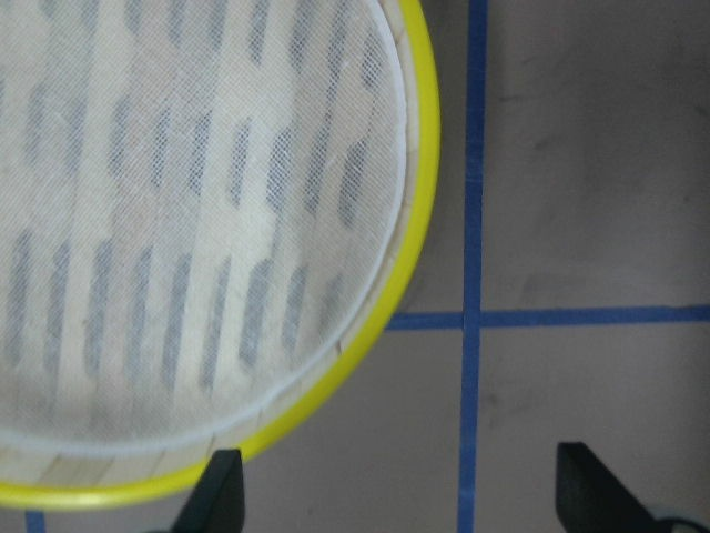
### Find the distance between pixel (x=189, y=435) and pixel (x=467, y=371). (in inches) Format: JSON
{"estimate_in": 6.2}

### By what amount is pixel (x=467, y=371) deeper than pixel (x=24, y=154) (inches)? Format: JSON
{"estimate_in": 3.4}

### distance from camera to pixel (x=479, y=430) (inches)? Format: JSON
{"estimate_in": 11.8}

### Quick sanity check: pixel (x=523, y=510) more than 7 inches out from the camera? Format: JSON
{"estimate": true}

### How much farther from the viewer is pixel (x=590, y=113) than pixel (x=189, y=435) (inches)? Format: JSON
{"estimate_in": 2.9}

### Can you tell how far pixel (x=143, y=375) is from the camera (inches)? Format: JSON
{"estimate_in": 8.6}

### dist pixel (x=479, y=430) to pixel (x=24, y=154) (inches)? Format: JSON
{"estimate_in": 10.4}

